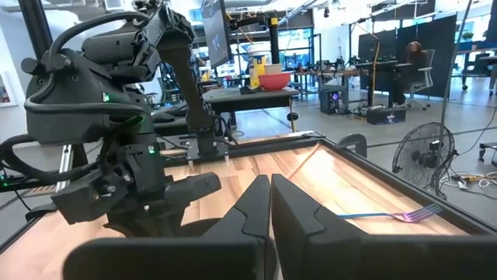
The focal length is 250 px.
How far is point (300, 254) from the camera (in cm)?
6.6
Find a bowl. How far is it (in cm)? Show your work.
Location: (273, 82)
Opposite edges: (260, 83), (289, 81)
Apparent size = sqrt((289 - 260)^2 + (83 - 81)^2) = 29 px
Real size ≈ 12.8 cm
Distance = focal length * real size / apparent size = 250 * 12.8 / 29 = 110.3 cm
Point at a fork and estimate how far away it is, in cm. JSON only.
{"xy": [408, 217], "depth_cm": 40.4}
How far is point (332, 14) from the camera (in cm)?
510.9
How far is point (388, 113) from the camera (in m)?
3.990
